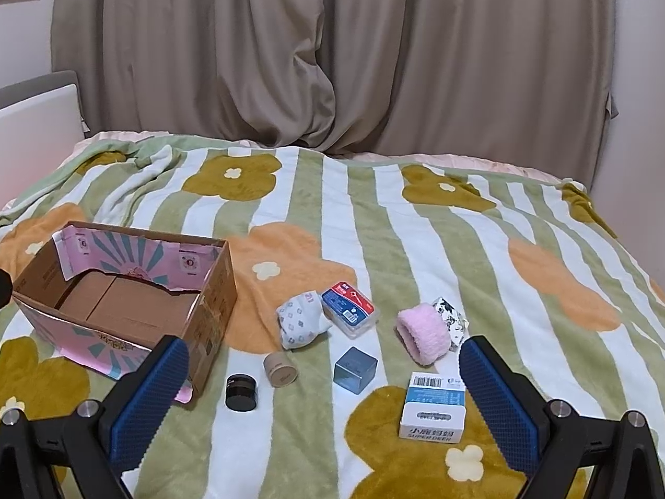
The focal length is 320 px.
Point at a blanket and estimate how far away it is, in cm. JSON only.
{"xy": [374, 226], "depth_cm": 60.7}
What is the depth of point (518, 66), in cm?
81.5
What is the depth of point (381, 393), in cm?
33.9
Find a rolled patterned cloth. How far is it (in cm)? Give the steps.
Pixel: (302, 320)
Edges: (292, 298), (310, 343)
Size in the image = √((310 - 292)² + (343 - 298)²) = 48 px
Physical size ≈ 6.2 cm
Depth = focal length × physical size / size in the image = 320 × 6.2 / 48 = 41.3 cm
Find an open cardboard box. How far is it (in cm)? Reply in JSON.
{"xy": [214, 288], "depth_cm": 34.5}
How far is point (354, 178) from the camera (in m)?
0.809
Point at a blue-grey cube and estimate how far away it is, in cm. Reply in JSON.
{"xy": [355, 369], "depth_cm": 33.7}
